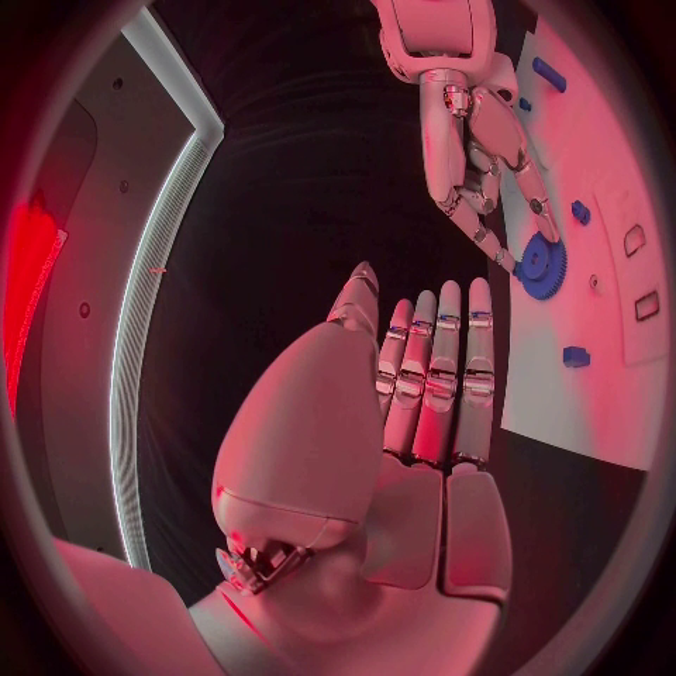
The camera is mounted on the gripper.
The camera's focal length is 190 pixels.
depth at pixel (182, 462)	65 cm
pixel (220, 317) depth estimate	72 cm
sensor-to-pixel (175, 392) distance	72 cm
pixel (440, 262) z distance from camera	57 cm
pixel (324, 214) observed depth	69 cm
pixel (327, 202) distance from viewpoint	70 cm
